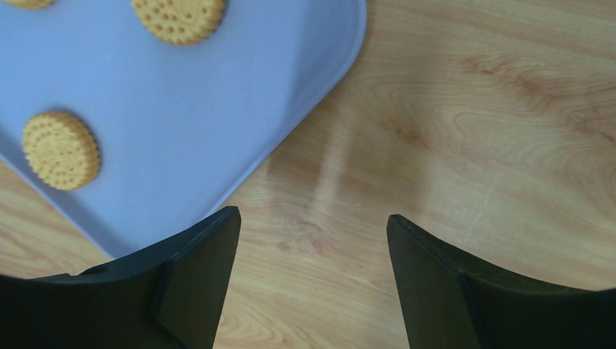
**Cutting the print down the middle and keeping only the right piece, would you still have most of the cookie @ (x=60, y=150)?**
no

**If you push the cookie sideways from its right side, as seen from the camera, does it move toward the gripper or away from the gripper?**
away from the gripper

